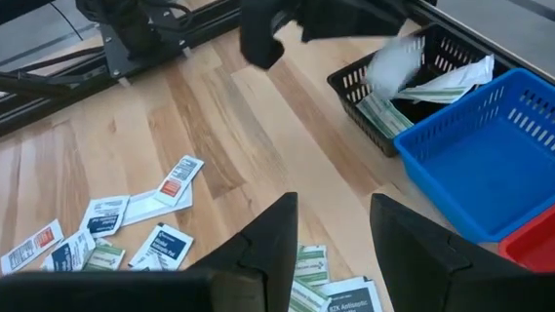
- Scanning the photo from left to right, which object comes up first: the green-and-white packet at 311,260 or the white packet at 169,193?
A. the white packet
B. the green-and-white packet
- A.
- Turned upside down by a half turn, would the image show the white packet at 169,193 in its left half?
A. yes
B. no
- B.
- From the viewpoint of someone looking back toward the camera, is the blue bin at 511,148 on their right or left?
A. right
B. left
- B.
